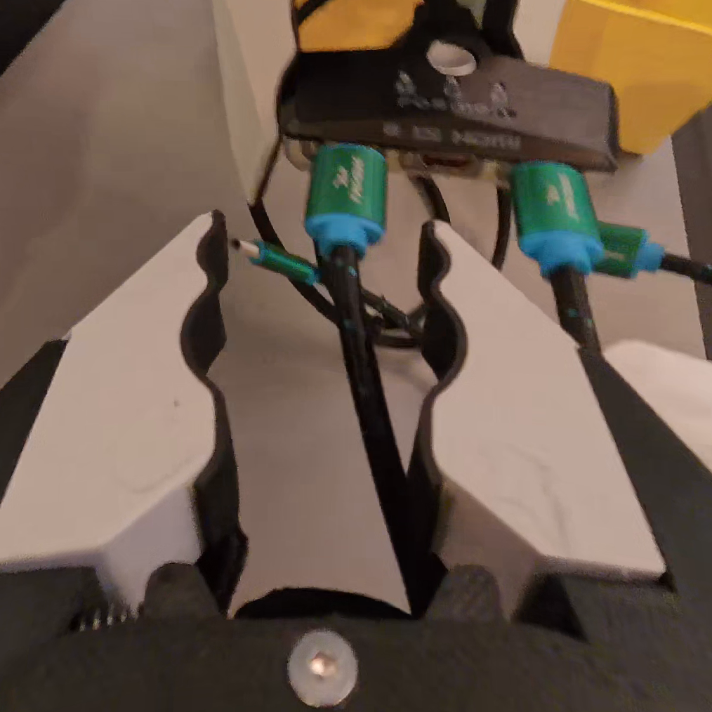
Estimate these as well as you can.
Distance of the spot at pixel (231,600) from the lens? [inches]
10.1
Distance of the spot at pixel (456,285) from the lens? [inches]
4.2
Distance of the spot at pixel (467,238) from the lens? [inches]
13.6
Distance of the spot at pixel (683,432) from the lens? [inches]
12.5
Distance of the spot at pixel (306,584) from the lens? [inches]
10.4
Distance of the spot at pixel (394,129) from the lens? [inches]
5.6
